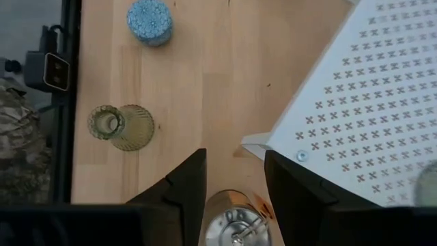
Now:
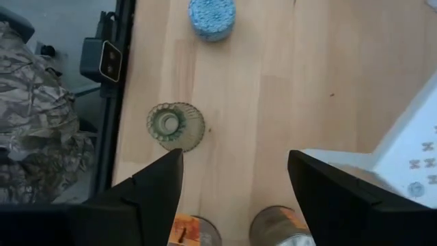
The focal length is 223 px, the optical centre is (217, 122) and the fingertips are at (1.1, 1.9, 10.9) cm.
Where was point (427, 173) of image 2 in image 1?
[310, 142]
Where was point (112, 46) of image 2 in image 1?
[56, 57]
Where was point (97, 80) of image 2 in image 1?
[47, 91]
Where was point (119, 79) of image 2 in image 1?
[69, 88]
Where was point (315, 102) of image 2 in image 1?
[253, 93]
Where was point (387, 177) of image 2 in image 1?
[277, 148]
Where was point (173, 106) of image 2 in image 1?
[110, 107]
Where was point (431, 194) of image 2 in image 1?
[313, 158]
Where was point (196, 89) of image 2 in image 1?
[143, 91]
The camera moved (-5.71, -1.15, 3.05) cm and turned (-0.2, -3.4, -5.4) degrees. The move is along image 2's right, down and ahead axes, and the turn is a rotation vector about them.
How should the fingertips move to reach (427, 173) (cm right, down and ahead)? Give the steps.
Same point in image 1: (310, 142)
Lens distortion: small
Corrected for the turn = (310, 142) rotated by (0.2, 3.4, 5.4) degrees = (324, 151)
Parallax in x = 324 - 427 = -103 px
Pixels from centre = 324 - 217 = 107 px
Depth = (focal length * move right - pixels from centre * move ahead) / parallax = (223 * (-5.71) - 107 * 3.05) / (-103) = (-1273.33 - 326.35) / (-103) = -1599.68 / (-103) = 15.5 cm
Right of the camera ~ 14.8 cm
Down from the camera ~ 3.6 cm
From the fingertips = (right, down, depth) - fingertips = (14.8, 3.6, 15.5) - (1.1, 1.9, 10.9) = (13.7, 1.7, 4.6) cm
Between the fingers? no
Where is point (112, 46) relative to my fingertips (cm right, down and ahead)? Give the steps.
Same point in image 1: (56, 57)
Lens distortion: small
Corrected for the turn = (56, 57) rotated by (0.2, 3.4, 5.4) degrees = (82, 45)
Parallax in x = 82 - 112 = -30 px
Pixels from centre = 82 - 217 = -135 px
Depth = (focal length * move right - pixels from centre * move ahead) / parallax = (223 * (-5.71) - (-135) * 3.05) / (-30) = (-1273.33 - (-411.75)) / (-30) = -861.58 / (-30) = 28.7 cm
Right of the camera ~ -13.6 cm
Down from the camera ~ -9.9 cm
From the fingertips = (right, down, depth) - fingertips = (-13.6, -9.9, 28.7) - (1.1, 1.9, 10.9) = (-14.7, -11.8, 17.8) cm
Between the fingers? no
